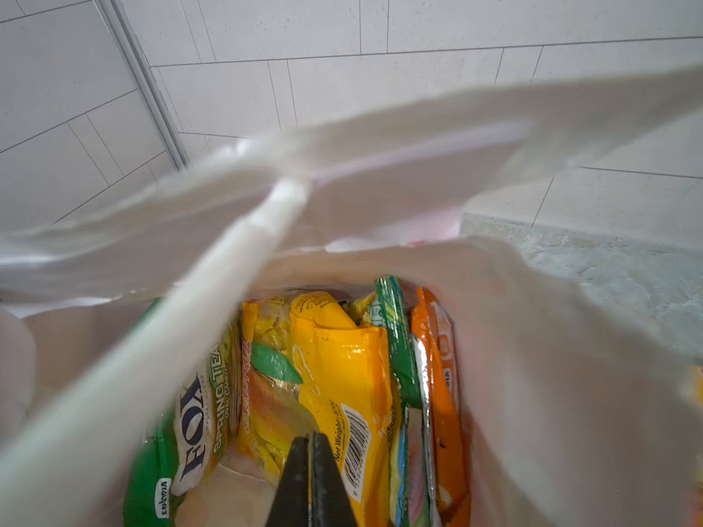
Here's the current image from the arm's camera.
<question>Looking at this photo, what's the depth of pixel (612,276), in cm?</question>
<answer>About 39.6 cm</answer>
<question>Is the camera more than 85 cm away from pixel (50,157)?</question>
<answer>No</answer>
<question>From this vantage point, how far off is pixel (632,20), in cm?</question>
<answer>About 33.9 cm</answer>
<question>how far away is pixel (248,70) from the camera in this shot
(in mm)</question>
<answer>About 500 mm</answer>
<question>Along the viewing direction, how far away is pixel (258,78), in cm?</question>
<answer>About 50.4 cm</answer>
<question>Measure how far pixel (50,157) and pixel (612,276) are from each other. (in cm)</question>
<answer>About 86.9 cm</answer>
